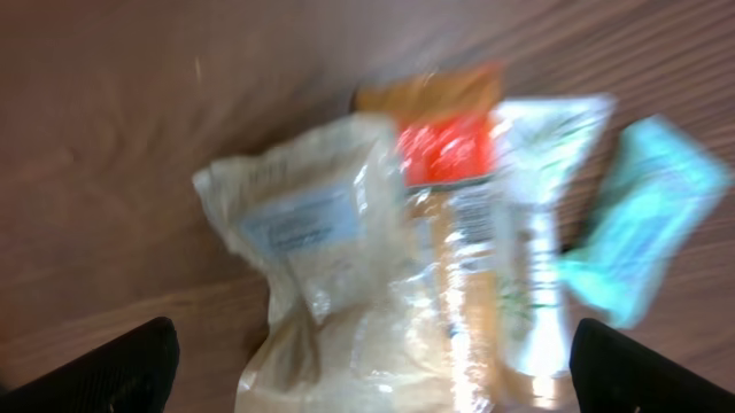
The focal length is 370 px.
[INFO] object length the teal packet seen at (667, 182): 14.1 cm
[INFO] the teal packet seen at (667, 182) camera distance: 24.4 cm
